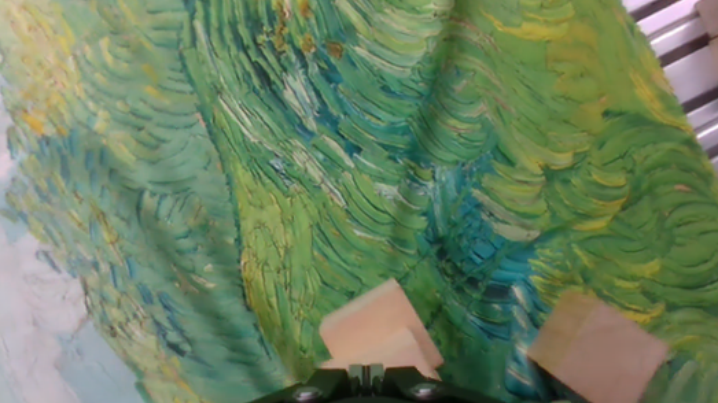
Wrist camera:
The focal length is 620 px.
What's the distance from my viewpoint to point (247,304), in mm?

448

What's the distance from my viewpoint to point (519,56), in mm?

464

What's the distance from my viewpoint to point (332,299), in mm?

455

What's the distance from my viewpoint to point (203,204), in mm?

452

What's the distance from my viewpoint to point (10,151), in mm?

450

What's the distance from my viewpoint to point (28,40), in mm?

453

